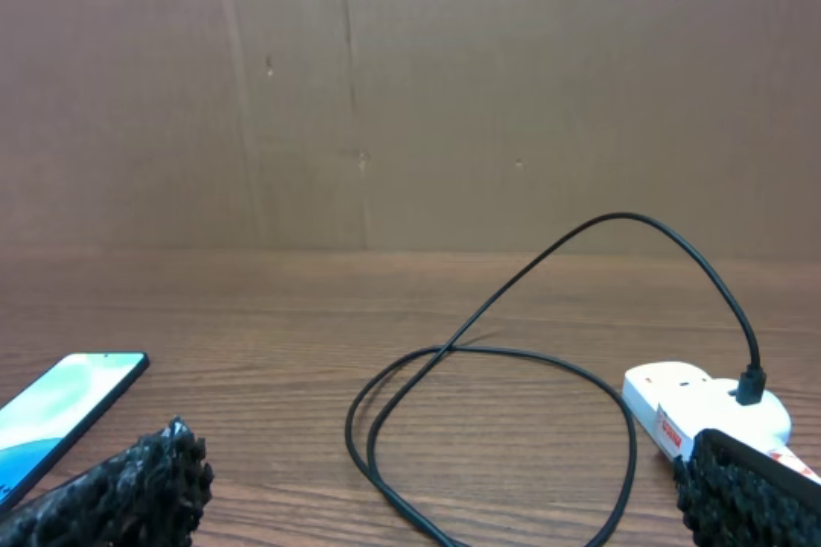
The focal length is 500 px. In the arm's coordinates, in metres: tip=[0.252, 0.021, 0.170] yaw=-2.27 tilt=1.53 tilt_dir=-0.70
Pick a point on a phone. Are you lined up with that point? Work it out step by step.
Phone: pixel (28, 433)
Where the gripper would land if lowered straight down: below the picture
Gap right in the picture ≈ -0.302 m
Gap up in the picture ≈ 0.187 m
Picture right, in the arm's axes = (cos(yaw), sin(yaw)) = (cos(-2.27), sin(-2.27)) = (-0.644, -0.765)
Picture up, in the arm's axes = (-sin(yaw), cos(yaw)) = (0.765, -0.644)
Move = gap right × picture right + gap up × picture up = -0.302 × (-0.644, -0.765) + 0.187 × (0.765, -0.644) = (0.338, 0.111) m
Target = tip + move = (0.252, 0.021) + (0.338, 0.111) = (0.590, 0.132) m
Length of the move = √(0.338² + 0.111²) = 0.356 m
Lined up (within 0.02 m)? 0.356 ≥ 0.02, so no
